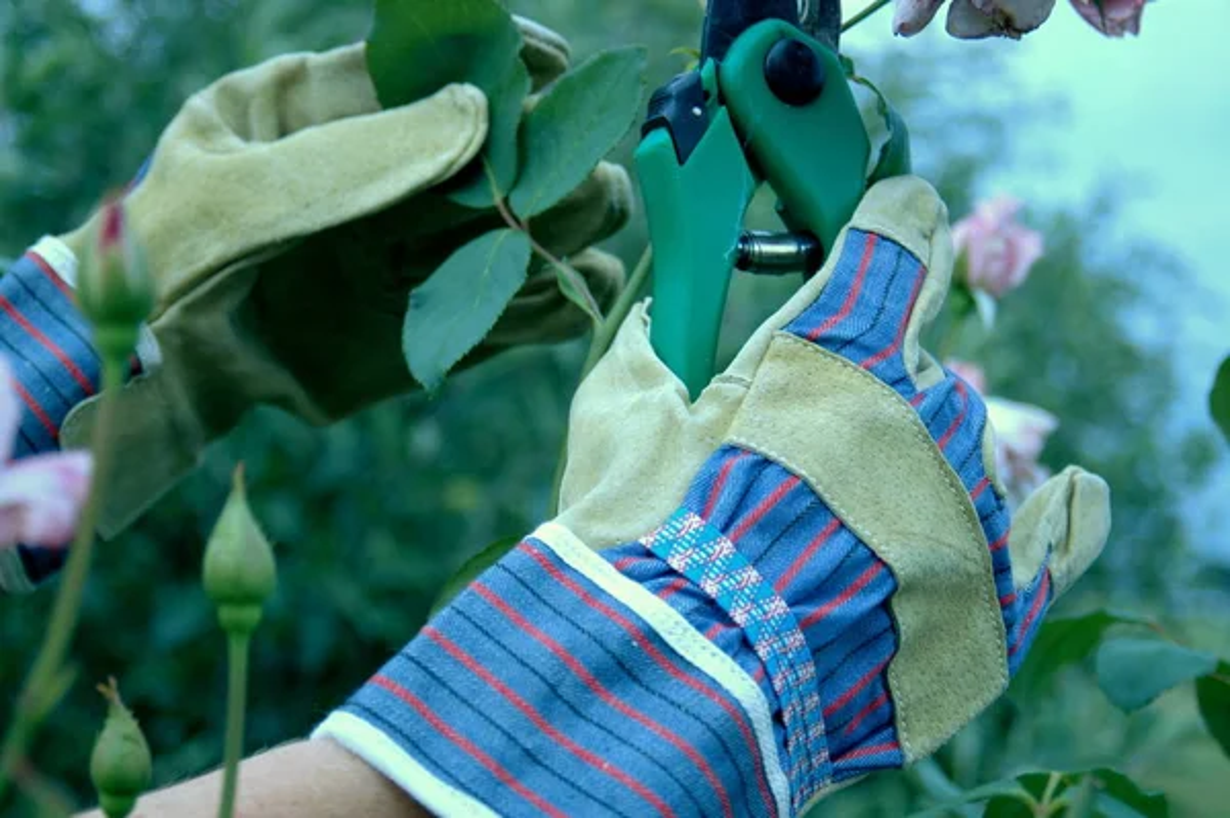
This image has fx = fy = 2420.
> What gripper opening do I need for the glove finger near (290, 189) in cm?
2.7
> Work out how far the glove finger near (290, 189) is from the camera's viewpoint. [cm]
69.4
> Which is the bigger of the two objects in reality, the glove finger near (290, 189) or the green leaf near (577, 128)?
glove finger
> Tell me the distance between the camera and the green leaf near (577, 128). [cm]
66.5
> What does the leather work glove near (314, 251) measure across in cm?
10.7
